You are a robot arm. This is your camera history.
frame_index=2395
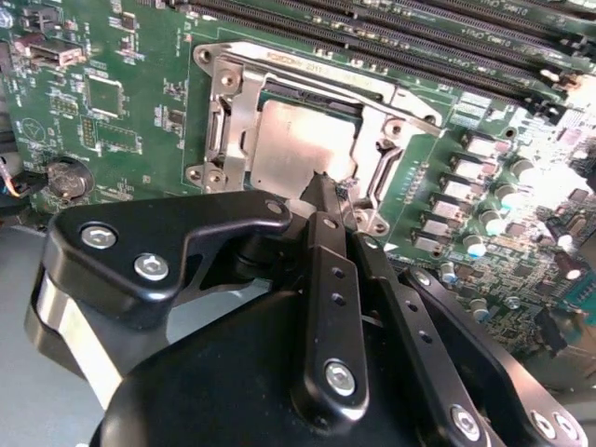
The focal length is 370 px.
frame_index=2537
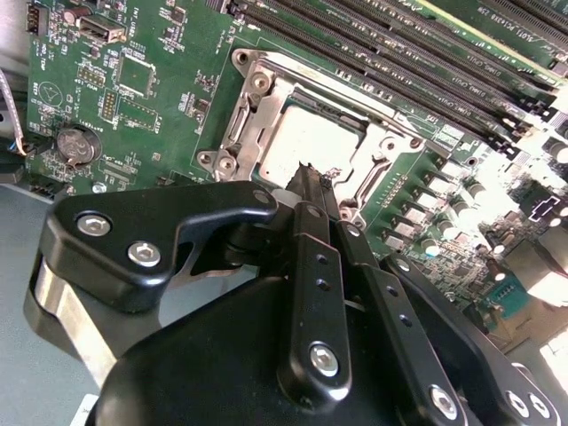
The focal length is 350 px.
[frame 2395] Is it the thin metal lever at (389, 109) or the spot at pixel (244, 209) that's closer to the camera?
the spot at pixel (244, 209)

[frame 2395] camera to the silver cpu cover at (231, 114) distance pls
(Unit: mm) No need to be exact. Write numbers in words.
one hundred fifty-three millimetres

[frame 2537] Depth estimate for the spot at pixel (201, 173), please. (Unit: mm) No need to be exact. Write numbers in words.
one hundred ninety-six millimetres

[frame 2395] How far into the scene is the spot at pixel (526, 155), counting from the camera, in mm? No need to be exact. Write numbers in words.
one hundred fifty millimetres

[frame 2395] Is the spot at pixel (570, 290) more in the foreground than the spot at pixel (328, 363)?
no

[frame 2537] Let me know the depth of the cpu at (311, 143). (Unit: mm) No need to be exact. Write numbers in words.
one hundred seventy-three millimetres

